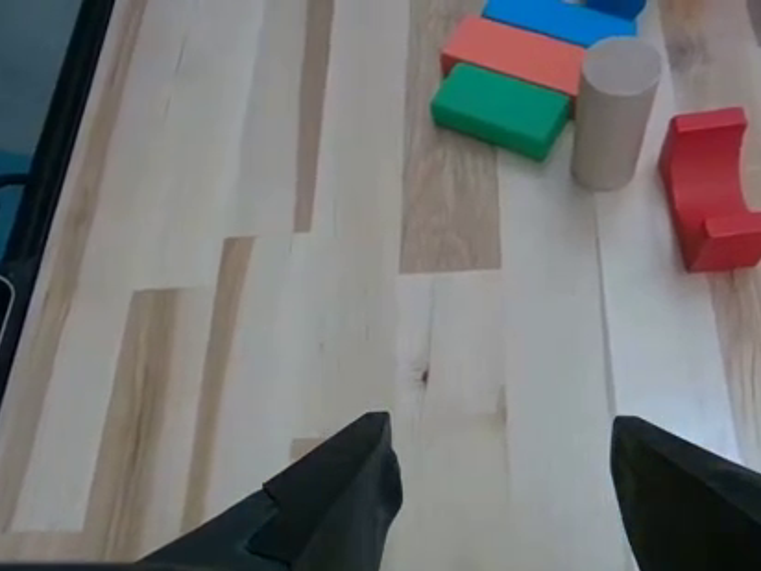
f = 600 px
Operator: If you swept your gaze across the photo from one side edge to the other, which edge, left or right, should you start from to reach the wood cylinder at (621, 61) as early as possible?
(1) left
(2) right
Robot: (2)
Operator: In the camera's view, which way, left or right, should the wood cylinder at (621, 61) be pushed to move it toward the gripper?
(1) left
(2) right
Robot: (1)
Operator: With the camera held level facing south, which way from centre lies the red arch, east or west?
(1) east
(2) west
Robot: (2)
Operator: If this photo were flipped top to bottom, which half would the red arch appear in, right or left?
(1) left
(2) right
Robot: (2)
